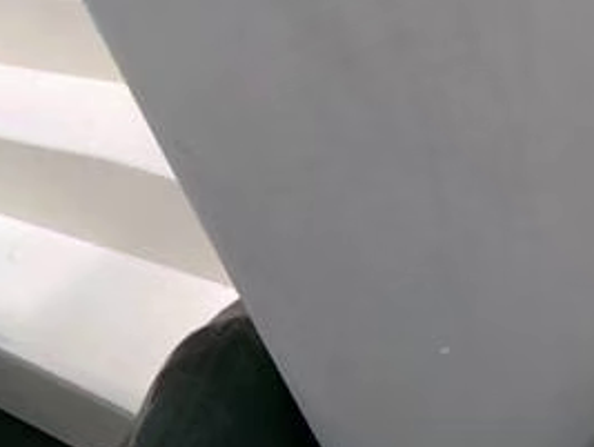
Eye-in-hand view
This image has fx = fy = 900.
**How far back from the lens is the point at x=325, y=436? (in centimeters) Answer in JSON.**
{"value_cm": 7.1}

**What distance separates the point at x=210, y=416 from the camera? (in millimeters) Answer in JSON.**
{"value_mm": 66}

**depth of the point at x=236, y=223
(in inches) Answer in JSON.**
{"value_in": 2.4}

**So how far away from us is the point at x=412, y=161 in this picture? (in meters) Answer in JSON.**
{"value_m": 0.056}

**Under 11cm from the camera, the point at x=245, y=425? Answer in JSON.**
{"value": true}

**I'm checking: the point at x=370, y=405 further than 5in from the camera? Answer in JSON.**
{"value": false}

